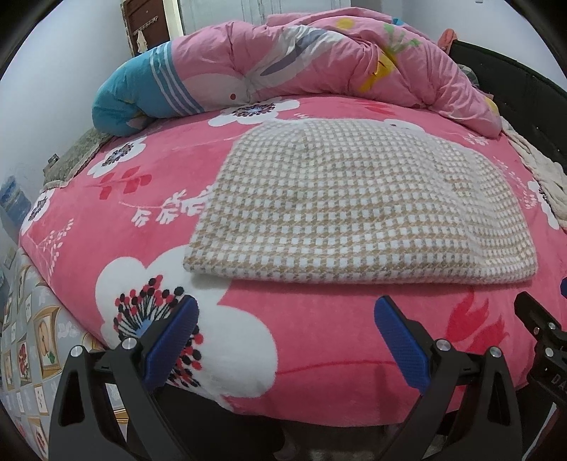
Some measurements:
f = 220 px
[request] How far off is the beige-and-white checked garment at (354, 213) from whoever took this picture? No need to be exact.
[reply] The depth is 0.21 m.
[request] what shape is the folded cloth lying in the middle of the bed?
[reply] It's roughly a wide rectangle with rounded upper corners.
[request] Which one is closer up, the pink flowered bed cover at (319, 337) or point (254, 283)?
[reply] The pink flowered bed cover at (319, 337) is closer to the camera.
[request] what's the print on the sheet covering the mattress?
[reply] large white flowers and leafy sprigs
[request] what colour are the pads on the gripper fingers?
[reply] blue
